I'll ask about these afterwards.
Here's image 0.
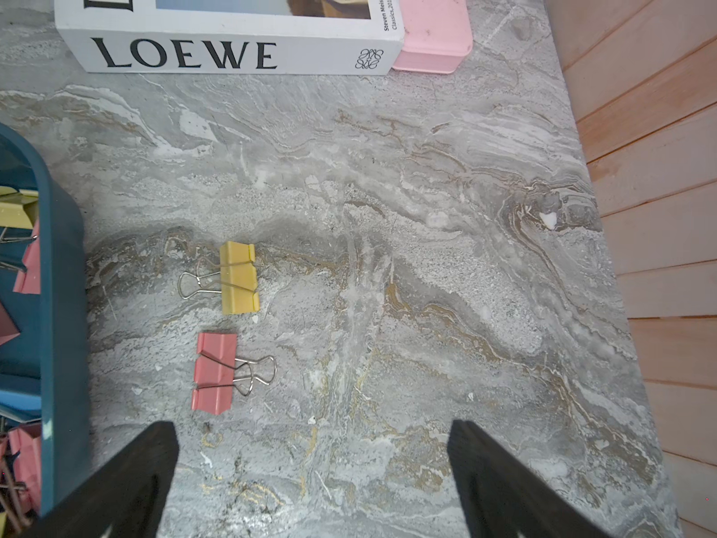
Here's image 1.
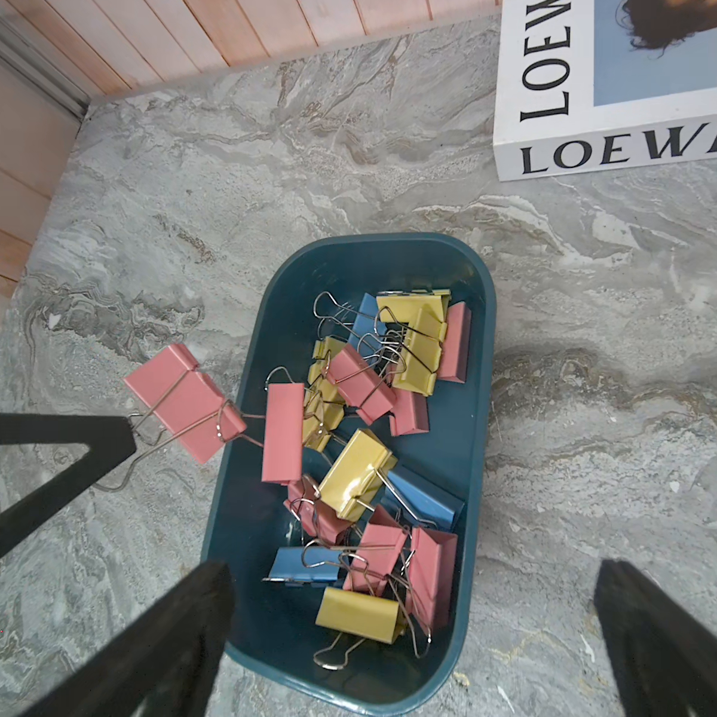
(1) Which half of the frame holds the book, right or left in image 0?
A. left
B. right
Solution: A. left
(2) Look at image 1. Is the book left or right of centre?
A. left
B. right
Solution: B. right
